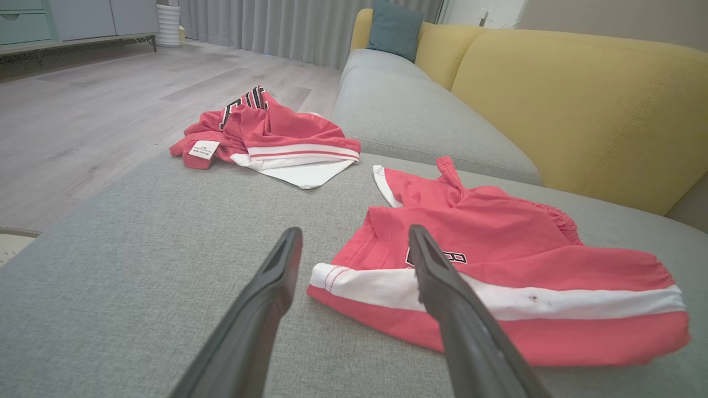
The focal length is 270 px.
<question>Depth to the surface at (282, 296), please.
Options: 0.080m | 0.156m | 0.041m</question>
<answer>0.080m</answer>
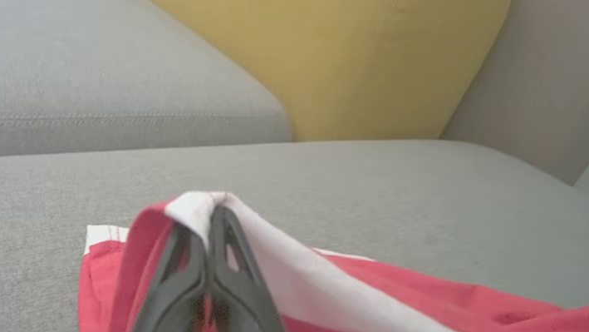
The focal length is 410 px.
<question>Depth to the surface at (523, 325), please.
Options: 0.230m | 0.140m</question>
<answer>0.230m</answer>
